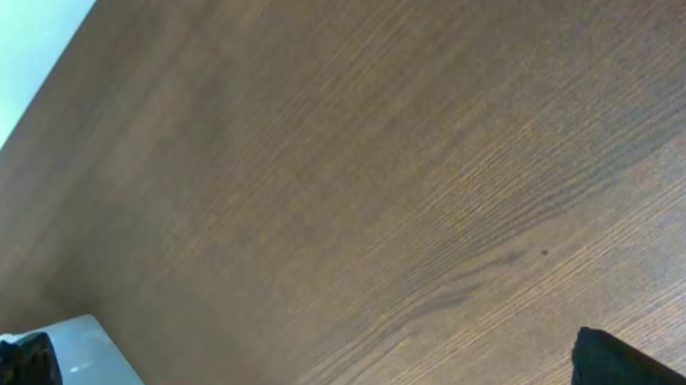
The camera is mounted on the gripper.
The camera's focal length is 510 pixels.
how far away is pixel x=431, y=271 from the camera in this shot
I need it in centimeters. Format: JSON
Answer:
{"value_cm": 38.8}
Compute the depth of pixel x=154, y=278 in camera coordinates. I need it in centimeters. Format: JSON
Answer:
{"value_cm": 48.0}
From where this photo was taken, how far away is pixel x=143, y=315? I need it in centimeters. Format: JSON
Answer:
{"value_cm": 48.9}
